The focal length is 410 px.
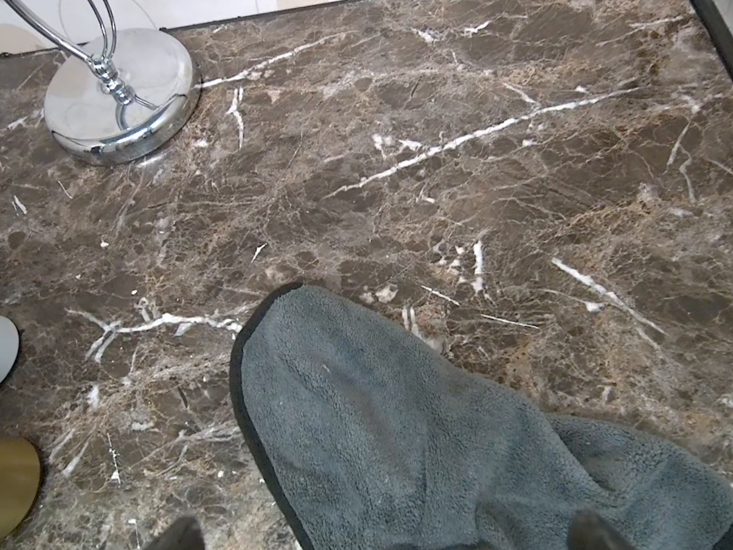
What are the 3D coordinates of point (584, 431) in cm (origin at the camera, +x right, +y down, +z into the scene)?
(12.9, 8.6, 23.0)

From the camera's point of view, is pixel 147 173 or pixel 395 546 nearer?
pixel 395 546

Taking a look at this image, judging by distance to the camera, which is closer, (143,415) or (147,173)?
(143,415)

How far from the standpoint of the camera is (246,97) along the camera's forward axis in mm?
406

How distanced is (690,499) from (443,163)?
0.874 feet

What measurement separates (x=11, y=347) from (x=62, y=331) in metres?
0.034

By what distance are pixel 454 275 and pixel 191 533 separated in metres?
0.240

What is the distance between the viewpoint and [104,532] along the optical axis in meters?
0.260

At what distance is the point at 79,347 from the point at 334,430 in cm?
21.5

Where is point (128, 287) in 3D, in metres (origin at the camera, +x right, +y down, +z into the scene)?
(-0.189, 0.010, 0.335)

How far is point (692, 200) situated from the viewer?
0.297m

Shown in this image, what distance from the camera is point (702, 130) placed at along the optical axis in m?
0.321

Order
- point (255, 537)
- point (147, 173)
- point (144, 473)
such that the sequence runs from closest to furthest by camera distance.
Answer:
point (255, 537), point (144, 473), point (147, 173)

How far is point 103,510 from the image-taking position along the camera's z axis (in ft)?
0.871

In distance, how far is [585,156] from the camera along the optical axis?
32.6 cm

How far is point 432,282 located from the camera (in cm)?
30.0

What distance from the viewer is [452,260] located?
305mm

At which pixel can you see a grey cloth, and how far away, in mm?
(404, 446), 240 mm
